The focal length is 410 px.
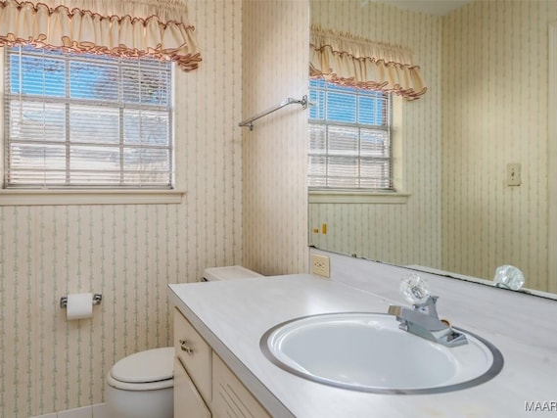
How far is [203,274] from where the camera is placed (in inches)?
93.5

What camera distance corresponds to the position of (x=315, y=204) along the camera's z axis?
169 centimetres

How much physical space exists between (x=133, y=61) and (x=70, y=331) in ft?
4.83

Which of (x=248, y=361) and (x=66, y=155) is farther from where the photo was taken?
(x=66, y=155)

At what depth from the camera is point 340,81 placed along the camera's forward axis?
59.9 inches

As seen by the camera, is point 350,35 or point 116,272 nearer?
point 350,35

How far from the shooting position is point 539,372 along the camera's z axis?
731 millimetres

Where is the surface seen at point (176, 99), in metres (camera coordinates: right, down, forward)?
(-0.57, -0.61, 2.28)

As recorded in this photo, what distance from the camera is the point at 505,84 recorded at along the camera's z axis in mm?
927

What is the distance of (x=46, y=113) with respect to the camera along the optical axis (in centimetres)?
207

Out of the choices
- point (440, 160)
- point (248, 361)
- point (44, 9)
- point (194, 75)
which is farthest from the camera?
point (194, 75)

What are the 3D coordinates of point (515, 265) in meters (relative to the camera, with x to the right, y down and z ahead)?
(0.53, 0.13, 0.92)

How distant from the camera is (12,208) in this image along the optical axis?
1969 millimetres

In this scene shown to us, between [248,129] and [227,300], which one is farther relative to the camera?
[248,129]

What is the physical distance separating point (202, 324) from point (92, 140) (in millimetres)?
1500

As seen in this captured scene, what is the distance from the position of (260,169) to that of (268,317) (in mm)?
1224

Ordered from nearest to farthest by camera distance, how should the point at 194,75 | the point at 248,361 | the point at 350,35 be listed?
the point at 248,361 < the point at 350,35 < the point at 194,75

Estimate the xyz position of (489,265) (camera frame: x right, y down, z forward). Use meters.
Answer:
(0.50, 0.13, 0.97)

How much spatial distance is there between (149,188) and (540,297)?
6.29 feet

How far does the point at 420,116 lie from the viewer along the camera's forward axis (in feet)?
3.90

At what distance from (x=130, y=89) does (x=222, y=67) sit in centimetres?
54

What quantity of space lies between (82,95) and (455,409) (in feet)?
7.19

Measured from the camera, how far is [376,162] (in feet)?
4.50
